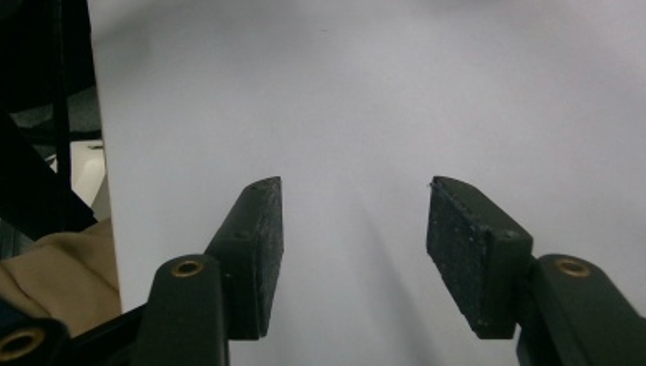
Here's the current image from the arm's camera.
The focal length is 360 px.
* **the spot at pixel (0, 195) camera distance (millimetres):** 290
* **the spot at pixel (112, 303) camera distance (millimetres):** 204
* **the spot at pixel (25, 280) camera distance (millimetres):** 207
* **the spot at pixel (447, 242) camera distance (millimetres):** 86
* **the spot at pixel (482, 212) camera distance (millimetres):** 77
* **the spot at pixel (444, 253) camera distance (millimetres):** 88
